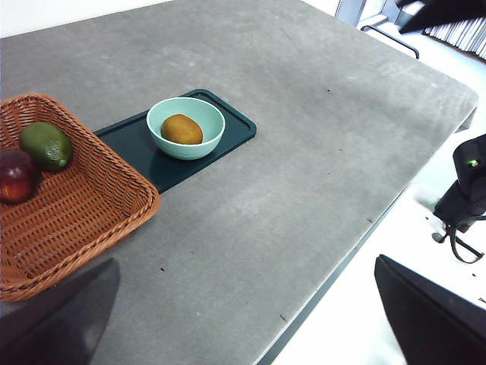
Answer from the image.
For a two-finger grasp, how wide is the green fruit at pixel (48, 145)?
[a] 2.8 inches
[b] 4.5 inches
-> a
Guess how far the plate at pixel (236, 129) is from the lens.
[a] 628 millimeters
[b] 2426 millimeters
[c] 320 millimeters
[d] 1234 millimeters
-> a
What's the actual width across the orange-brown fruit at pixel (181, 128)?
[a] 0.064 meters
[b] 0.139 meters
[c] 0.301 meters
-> a
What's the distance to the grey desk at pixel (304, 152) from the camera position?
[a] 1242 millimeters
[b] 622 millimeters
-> b
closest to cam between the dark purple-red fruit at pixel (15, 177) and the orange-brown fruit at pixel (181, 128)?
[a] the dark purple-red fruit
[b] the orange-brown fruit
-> a
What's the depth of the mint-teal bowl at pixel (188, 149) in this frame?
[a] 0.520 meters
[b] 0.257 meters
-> a
